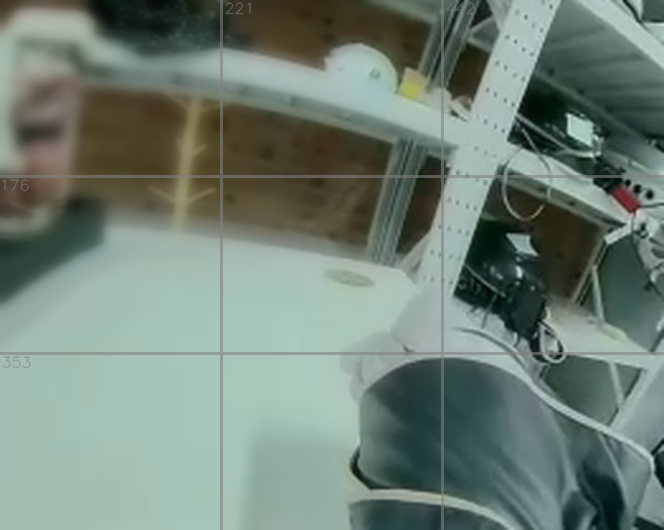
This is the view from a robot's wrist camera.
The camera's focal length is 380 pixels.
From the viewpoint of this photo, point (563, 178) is 82.8 centimetres away.
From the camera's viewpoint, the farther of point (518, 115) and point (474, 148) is point (518, 115).
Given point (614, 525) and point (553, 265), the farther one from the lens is point (553, 265).
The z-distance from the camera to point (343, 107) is 77.4 centimetres.
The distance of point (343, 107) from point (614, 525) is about 80.1 centimetres.
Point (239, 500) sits 14.3 centimetres from the camera.
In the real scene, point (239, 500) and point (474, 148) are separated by 80.7 centimetres, point to point.
